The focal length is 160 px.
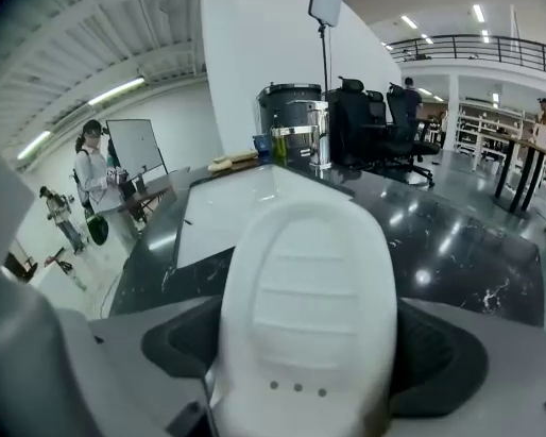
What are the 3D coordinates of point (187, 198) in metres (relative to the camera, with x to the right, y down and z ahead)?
(-0.236, -0.055, 0.423)

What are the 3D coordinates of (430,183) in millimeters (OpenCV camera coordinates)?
(1878, -440, 1361)

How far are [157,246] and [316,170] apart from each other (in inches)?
15.95

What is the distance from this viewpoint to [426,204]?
193 mm

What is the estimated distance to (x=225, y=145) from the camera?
1.304 meters

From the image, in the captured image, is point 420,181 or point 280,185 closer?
point 280,185

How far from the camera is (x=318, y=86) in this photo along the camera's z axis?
121.6 centimetres

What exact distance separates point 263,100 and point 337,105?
74.7 centimetres

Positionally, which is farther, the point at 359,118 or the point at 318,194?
the point at 359,118

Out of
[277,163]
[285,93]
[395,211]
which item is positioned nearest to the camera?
[395,211]

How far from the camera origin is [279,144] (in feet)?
2.091

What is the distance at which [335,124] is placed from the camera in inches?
60.18

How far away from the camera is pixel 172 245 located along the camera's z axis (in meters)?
0.235

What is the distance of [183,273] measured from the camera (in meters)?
0.176

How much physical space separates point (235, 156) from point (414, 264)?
27.97 inches

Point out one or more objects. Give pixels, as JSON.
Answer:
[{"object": "black marble counter", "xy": [457, 251]}]

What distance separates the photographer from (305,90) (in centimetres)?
122.8

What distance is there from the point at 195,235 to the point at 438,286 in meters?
0.328
